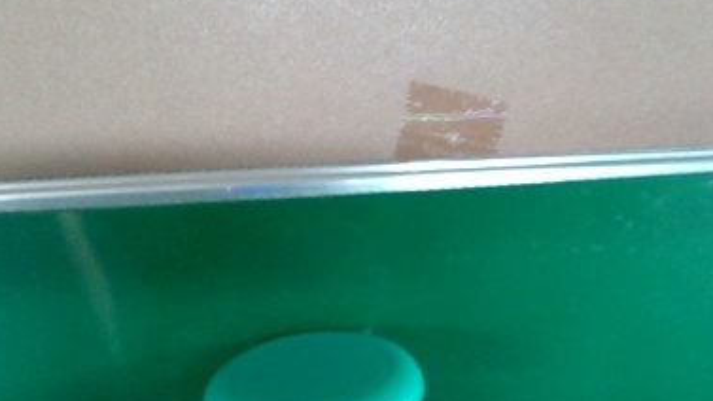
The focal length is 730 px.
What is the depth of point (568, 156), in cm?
21.8
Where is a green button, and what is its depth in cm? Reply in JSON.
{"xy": [311, 398], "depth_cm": 13.1}
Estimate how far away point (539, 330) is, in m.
0.15
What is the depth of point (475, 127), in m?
0.21
